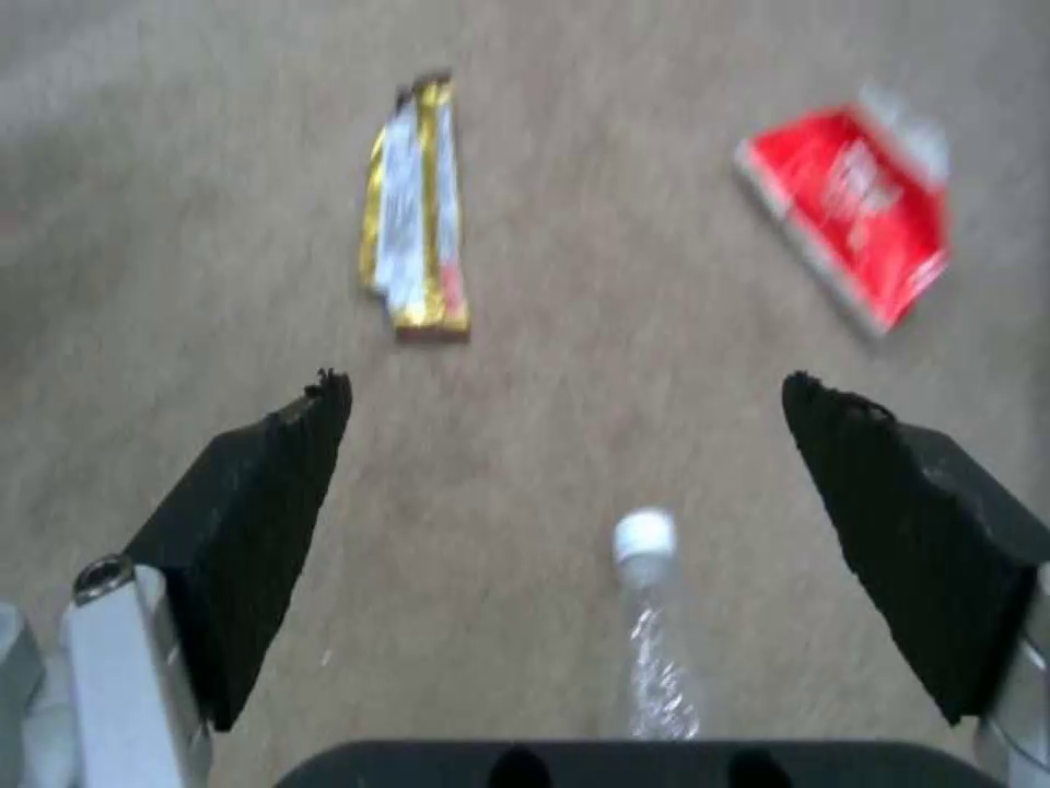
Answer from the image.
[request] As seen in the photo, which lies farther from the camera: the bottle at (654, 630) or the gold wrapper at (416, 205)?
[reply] Farther: the gold wrapper
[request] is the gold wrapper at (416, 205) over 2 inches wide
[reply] yes
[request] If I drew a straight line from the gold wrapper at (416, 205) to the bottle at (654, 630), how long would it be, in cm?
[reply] Estimated: 27 centimetres.
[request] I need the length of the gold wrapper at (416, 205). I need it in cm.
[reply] Somewhere around 18 centimetres.
